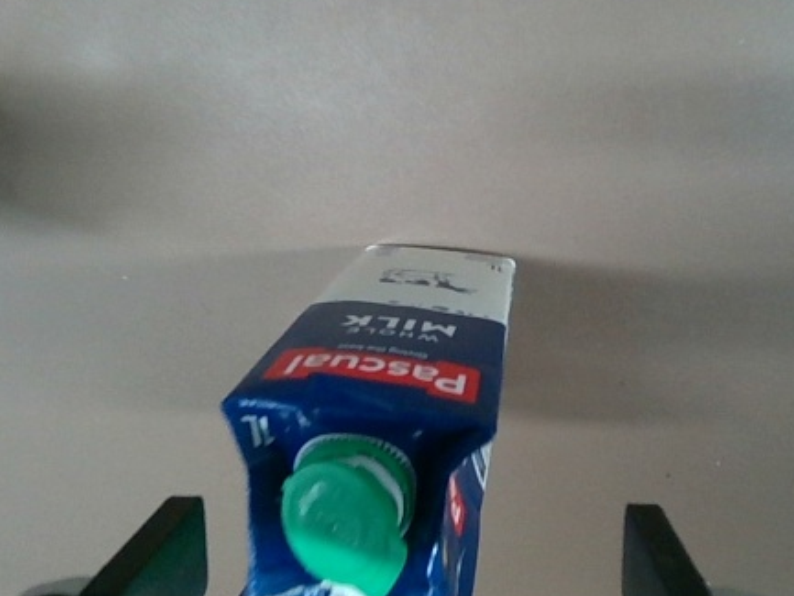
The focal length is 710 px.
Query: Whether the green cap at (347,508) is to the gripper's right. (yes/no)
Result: no
